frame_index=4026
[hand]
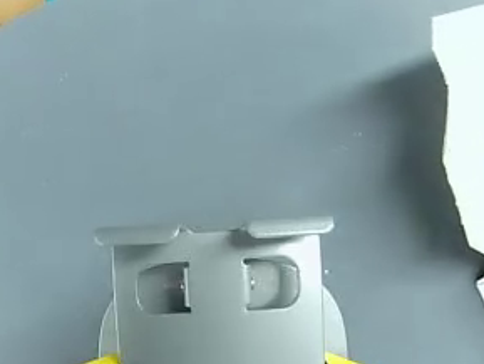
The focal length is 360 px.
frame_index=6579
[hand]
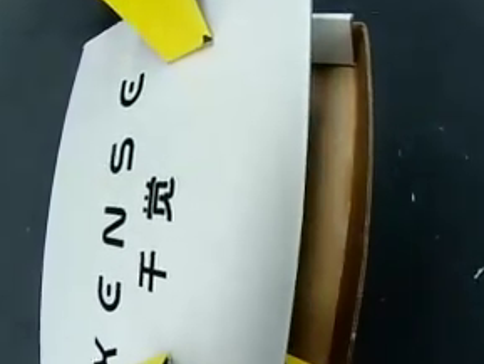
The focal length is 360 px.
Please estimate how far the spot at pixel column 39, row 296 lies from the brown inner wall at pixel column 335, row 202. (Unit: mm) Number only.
198
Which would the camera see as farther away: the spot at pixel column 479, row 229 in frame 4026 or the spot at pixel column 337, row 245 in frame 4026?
spot at pixel column 337, row 245 in frame 4026
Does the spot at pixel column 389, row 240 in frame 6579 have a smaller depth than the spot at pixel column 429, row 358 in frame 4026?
Yep
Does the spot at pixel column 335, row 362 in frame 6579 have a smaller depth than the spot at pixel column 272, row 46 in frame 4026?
Yep
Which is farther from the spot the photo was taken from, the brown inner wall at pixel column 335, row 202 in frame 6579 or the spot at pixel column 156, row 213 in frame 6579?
brown inner wall at pixel column 335, row 202 in frame 6579
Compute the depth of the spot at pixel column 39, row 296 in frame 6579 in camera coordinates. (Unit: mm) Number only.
203
